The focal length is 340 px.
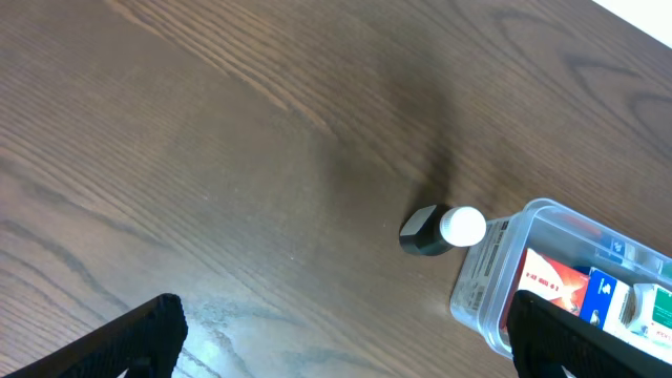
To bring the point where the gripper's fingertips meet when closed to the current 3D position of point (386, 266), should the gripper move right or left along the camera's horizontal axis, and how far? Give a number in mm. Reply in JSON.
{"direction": "right", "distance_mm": 51}

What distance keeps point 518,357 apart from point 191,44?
1.327ft

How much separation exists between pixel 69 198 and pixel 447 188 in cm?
38.7

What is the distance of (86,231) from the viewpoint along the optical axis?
1.070 feet

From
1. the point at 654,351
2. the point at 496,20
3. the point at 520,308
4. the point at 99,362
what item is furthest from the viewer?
the point at 496,20

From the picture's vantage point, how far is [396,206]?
36.9cm

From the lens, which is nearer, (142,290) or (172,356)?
(172,356)

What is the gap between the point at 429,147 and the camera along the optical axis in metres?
0.386

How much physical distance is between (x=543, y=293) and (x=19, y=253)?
500 mm

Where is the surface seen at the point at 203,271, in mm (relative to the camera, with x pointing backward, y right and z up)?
(-334, -133, -80)

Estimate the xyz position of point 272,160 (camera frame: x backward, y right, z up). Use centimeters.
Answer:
(-36.1, -7.0, 3.1)

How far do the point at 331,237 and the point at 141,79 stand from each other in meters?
0.261

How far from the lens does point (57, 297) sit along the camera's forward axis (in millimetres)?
314

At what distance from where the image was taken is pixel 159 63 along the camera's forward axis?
0.362 m

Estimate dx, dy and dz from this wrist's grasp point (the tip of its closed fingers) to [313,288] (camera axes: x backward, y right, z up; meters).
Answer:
(-0.249, -0.025, -0.066)

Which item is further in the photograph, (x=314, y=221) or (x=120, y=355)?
(x=314, y=221)

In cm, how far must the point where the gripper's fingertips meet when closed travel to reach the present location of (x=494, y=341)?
23.5

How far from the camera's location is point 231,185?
1.152ft

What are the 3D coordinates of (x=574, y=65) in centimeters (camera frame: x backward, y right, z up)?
(-43.0, 30.0, 15.8)

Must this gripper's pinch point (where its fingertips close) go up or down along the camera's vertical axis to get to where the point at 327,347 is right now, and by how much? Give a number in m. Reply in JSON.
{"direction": "down", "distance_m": 0.122}

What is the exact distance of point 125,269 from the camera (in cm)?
32.5

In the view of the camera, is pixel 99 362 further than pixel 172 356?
No

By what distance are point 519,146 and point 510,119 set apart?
0.034m

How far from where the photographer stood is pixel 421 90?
0.397 m

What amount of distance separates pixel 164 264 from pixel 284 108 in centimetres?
19.9

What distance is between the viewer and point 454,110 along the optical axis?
397 mm

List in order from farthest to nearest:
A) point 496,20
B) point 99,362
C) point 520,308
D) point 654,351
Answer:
point 496,20
point 654,351
point 520,308
point 99,362
